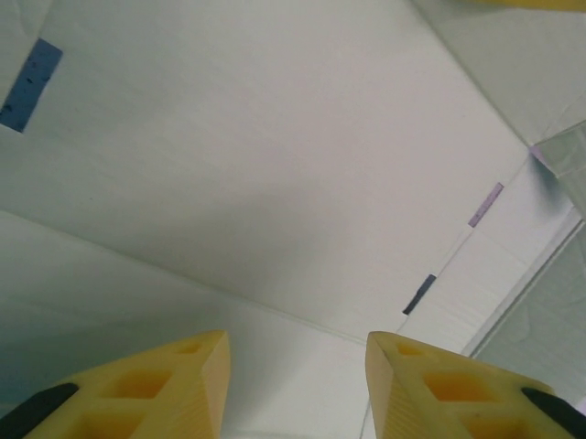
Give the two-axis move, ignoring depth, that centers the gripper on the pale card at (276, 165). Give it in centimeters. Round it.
Move 1cm left and 4cm up.

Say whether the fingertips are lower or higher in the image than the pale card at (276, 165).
In the image, the fingertips appear lower than the pale card at (276, 165).

